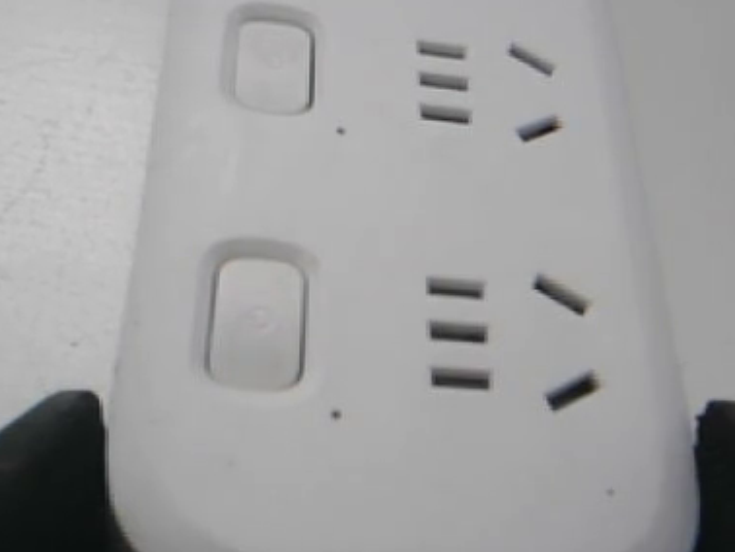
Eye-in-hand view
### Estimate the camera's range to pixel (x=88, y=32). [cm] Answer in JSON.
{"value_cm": 15.9}

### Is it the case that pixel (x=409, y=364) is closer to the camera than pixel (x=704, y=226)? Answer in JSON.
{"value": true}

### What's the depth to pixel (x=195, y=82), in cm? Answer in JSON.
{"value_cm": 11.5}

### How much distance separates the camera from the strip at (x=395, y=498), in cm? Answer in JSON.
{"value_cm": 9.1}

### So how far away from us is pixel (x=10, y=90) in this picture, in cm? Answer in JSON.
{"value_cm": 15.0}

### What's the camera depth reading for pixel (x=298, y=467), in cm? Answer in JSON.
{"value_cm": 9.2}

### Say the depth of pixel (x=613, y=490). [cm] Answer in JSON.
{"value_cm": 9.6}

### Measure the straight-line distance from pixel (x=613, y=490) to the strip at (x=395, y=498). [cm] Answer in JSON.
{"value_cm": 2.2}

